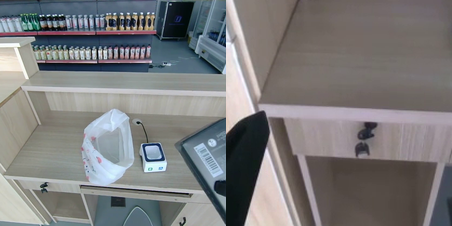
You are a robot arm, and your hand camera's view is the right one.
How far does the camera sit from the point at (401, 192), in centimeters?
97.8 centimeters.
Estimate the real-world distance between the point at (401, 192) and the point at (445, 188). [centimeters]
18.6 centimeters.
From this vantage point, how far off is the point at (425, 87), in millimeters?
528 millimeters.
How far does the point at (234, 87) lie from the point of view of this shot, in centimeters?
50.2 centimeters.
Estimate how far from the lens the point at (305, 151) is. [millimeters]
603 millimeters.
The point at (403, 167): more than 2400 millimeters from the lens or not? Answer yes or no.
No.
